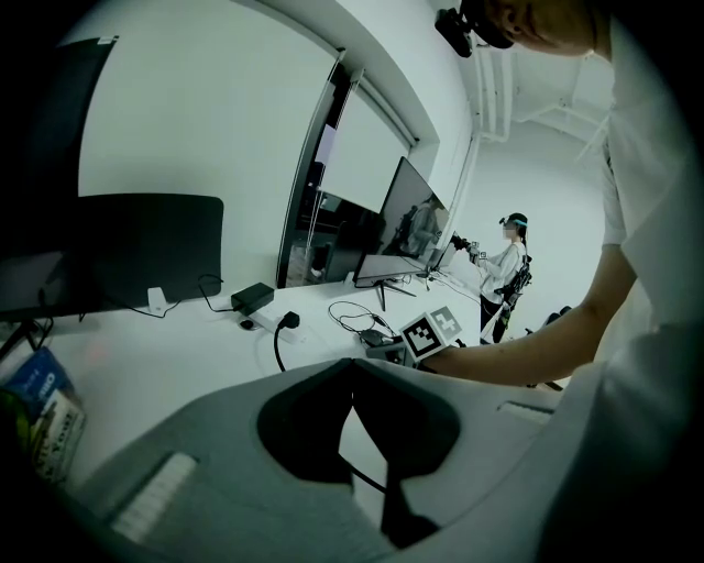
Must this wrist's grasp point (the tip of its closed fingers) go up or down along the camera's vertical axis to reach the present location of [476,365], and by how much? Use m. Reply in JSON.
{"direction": "down", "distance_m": 0.080}

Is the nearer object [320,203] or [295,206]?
[295,206]

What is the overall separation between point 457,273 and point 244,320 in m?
2.418

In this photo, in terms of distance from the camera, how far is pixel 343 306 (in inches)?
21.44

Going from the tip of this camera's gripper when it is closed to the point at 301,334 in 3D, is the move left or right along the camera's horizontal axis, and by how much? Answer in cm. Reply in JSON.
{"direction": "left", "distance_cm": 11.3}

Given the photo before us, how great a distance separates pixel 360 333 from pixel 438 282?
113.9 cm

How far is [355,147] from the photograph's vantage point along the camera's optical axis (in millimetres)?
724

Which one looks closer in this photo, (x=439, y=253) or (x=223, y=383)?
(x=223, y=383)

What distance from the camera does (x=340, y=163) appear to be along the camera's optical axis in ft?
2.332

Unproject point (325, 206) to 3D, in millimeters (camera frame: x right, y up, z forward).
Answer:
(-127, 366, 798)

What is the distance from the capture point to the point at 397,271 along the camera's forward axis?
66.8 centimetres

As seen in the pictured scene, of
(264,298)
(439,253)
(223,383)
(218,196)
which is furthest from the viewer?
(439,253)

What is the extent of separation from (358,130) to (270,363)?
101.3 centimetres

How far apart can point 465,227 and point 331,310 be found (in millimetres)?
2290

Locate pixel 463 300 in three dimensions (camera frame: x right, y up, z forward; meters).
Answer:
(0.816, -0.163, 1.053)

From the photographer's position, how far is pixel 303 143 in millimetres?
513

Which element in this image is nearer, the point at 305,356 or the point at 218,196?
the point at 305,356

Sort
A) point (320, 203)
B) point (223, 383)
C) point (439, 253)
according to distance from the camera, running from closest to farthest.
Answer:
1. point (223, 383)
2. point (320, 203)
3. point (439, 253)

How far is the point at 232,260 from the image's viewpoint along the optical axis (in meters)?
0.530

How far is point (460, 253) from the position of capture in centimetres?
201.7

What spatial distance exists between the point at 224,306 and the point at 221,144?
18.54 inches

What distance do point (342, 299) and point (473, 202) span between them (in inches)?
92.32

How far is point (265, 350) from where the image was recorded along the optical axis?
29.7 cm

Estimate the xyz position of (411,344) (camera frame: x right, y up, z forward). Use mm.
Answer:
(105, -113, 261)

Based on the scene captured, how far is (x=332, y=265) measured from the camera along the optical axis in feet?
2.022

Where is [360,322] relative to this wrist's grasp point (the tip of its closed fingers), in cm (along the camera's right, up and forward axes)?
(2.2, -8.1, 37.8)

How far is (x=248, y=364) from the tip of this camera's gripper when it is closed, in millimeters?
261
